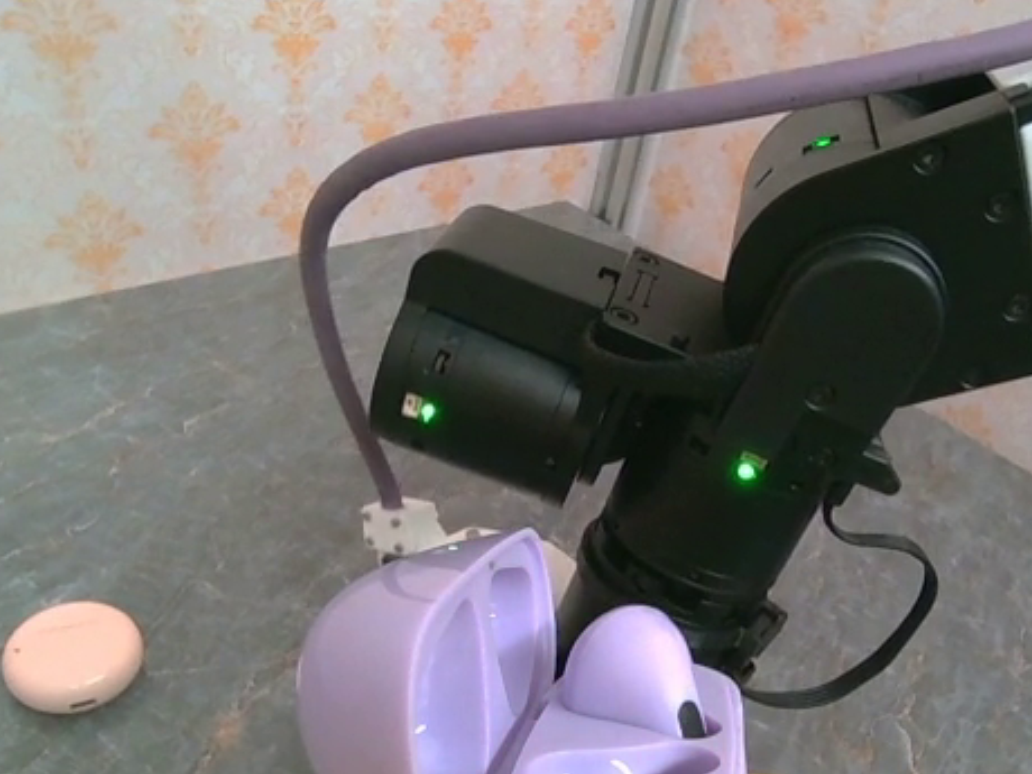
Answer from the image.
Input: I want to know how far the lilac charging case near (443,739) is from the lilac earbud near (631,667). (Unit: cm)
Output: roughly 2.0 cm
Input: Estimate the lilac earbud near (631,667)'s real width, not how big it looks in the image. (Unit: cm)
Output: roughly 1.2 cm
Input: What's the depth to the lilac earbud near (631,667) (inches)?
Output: roughly 3.2 in
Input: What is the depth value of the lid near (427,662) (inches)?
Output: roughly 2.6 in
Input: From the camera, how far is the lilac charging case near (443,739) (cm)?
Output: roughly 7.1 cm
